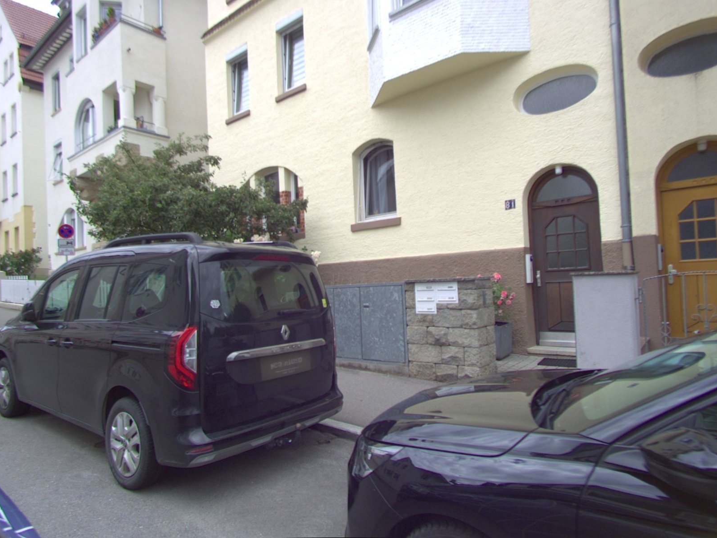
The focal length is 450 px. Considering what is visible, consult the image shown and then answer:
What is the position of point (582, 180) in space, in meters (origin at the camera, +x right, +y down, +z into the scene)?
(3.31, -1.28, 6.74)

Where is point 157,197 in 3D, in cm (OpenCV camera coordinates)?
(-391, -135, 854)

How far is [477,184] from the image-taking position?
7.48 m

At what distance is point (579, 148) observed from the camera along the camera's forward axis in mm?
6560

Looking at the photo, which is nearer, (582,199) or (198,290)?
(198,290)

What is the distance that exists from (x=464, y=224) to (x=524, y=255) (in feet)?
3.77

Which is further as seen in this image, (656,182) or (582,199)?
(582,199)

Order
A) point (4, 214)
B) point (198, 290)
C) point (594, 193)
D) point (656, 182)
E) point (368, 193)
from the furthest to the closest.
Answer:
point (4, 214) → point (368, 193) → point (594, 193) → point (656, 182) → point (198, 290)

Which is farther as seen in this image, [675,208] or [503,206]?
[503,206]

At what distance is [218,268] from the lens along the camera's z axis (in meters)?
3.09

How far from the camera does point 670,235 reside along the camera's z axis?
6117 millimetres

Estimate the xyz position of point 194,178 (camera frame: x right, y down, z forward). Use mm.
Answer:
(-3545, -1904, 9513)

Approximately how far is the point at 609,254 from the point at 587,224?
1.74 ft

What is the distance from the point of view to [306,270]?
149 inches

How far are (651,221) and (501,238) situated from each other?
200 centimetres

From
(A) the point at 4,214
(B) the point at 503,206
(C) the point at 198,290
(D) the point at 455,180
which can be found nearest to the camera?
(C) the point at 198,290

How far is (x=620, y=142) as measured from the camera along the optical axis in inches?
247

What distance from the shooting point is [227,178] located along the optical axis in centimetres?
1176

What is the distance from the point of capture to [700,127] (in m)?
5.66

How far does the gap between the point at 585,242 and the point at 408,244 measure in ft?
9.50

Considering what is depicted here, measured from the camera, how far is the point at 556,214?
703cm

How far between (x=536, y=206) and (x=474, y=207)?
945 mm

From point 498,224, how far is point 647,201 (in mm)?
2015
